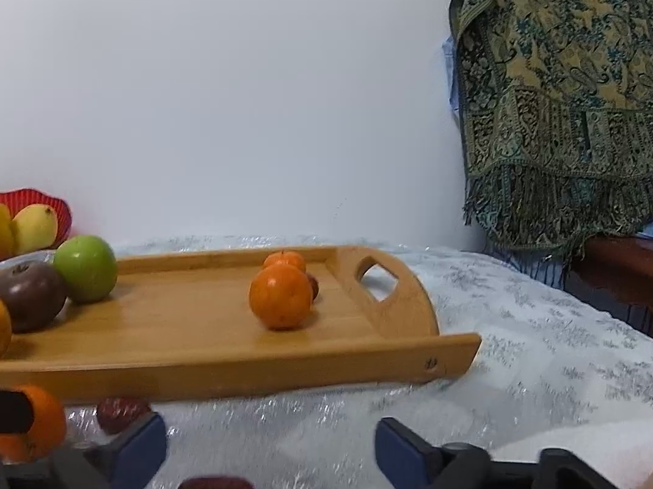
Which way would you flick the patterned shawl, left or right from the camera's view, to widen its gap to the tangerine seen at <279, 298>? right
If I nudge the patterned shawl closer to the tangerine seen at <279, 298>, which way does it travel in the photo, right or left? left
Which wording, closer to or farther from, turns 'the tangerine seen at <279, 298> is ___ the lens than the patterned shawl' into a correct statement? closer to
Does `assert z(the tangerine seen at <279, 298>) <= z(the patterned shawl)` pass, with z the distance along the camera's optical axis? yes
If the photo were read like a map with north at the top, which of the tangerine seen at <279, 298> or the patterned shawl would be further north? the patterned shawl
